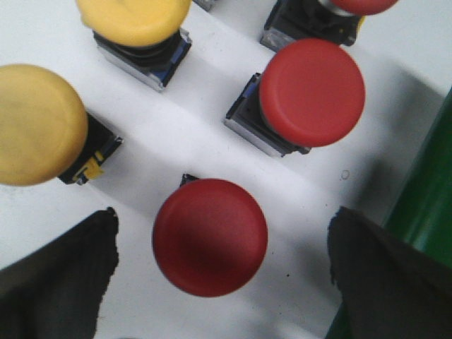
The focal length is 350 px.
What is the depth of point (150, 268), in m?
0.182
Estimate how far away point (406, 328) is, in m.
0.074
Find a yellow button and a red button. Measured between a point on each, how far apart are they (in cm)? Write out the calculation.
Yellow button: at (43, 113), depth ≈ 10.7 cm
Red button: at (209, 236), depth ≈ 11.2 cm
Difference across the image ≈ 6.4 cm
Depth difference = 11.2 − 10.7 = 0.5 cm
Straight-line distance = √(difference across the image² + depth difference²) = √(6.4² + 0.5²) = 6.4 cm
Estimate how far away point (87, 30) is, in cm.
18.2
